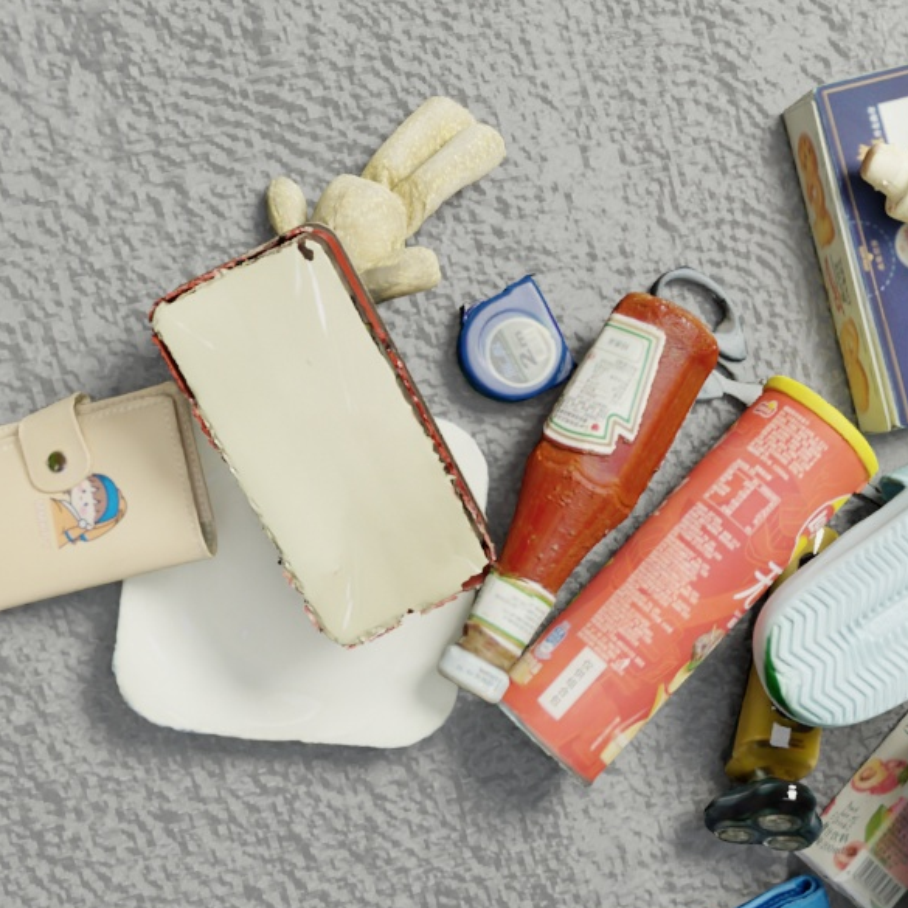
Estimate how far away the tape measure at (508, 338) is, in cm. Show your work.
Edge pixels: (483, 299), (532, 398)
True size parallel to the image plane ≈ 5.5 cm
Apparent size = √((532 − 483)² + (398 − 299)²) = 110 px
Focal length ≈ 1420 px
Distance = focal length × true size / apparent size = 1420 × 5.5 / 110 = 71.0 cm
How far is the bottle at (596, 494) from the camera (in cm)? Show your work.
Edge pixels: (682, 307), (456, 684)
True size parallel to the image plane ≈ 20.9 cm
Apparent size = √((682 − 456)² + (684 − 307)²) = 440 px
Distance = focal length × true size / apparent size = 1420 × 20.9 / 440 = 67.4 cm
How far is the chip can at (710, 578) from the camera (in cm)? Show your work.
Edge pixels: (837, 410), (538, 744)
True size parallel to the image plane ≈ 22.1 cm
Apparent size = √((837 − 538)² + (744 − 410)²) = 448 px
Distance = focal length × true size / apparent size = 1420 × 22.1 / 448 = 70.0 cm
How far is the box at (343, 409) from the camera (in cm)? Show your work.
Edge pixels: (232, 258), (420, 613)
True size parallel to the image plane ≈ 17.1 cm
Apparent size = √((420 − 232)² + (613 − 258)²) = 402 px
Distance = focal length × true size / apparent size = 1420 × 17.1 / 402 = 60.4 cm
